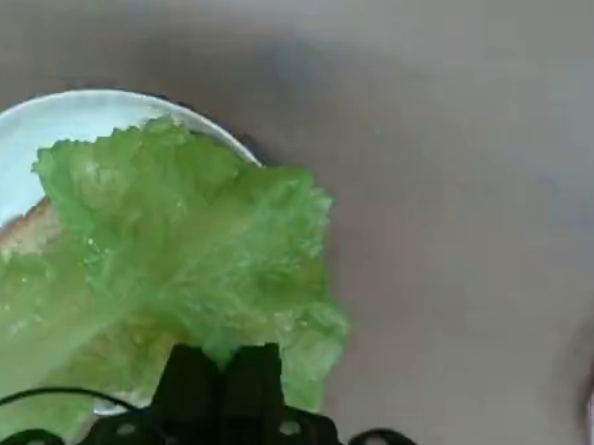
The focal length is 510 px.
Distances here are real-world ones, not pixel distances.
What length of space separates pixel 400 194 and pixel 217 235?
152mm

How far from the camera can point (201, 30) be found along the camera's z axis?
231mm

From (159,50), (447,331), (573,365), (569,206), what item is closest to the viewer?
(159,50)

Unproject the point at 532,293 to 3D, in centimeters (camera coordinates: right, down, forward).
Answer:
(14.0, 4.2, 31.5)

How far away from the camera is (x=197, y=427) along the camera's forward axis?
10.7cm

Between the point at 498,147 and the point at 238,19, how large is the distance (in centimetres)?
14.9

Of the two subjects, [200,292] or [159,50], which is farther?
[159,50]

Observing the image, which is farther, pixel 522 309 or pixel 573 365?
pixel 573 365

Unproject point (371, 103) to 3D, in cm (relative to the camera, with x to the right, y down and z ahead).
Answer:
(3.7, -6.0, 25.5)

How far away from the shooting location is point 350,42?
242mm

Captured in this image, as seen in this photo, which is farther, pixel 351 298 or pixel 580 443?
pixel 580 443

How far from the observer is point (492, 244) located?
0.975ft

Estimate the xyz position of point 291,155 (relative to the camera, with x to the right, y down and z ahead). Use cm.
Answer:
(-0.3, -3.4, 26.0)

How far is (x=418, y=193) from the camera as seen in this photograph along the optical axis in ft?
0.915

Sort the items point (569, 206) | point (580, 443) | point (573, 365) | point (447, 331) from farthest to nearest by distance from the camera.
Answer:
point (580, 443)
point (573, 365)
point (447, 331)
point (569, 206)

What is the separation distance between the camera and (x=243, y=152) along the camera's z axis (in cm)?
23.8

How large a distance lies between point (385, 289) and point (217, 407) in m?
0.195

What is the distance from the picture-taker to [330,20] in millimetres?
237

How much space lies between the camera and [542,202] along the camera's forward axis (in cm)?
29.0

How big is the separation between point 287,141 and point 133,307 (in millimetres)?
139

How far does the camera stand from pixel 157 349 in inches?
5.58

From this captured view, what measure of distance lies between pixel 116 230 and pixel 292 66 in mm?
132

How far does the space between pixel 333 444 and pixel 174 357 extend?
4.8 centimetres
